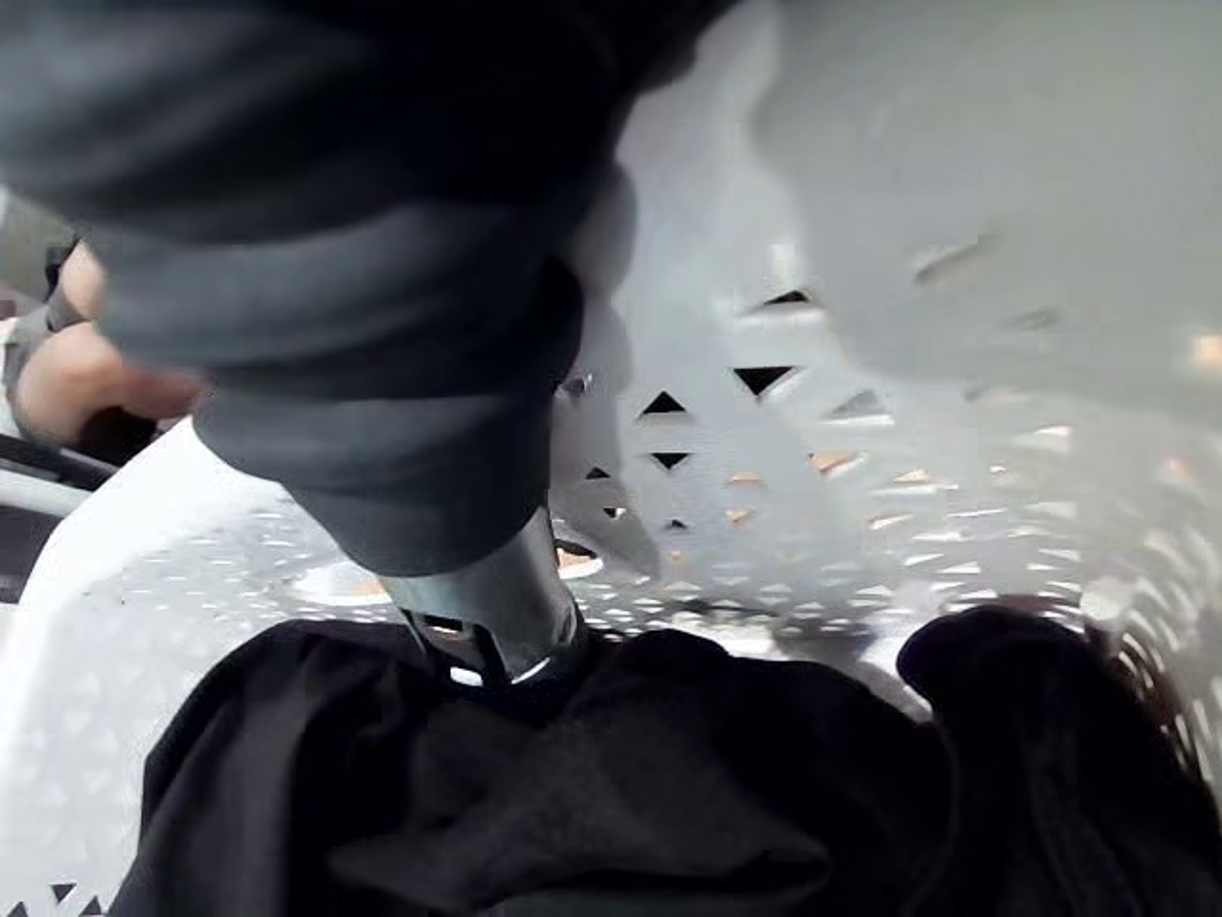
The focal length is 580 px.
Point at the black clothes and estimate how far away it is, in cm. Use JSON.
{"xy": [571, 784], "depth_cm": 10.9}
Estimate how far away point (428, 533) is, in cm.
6.7
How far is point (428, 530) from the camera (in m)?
0.066
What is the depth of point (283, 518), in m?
0.116
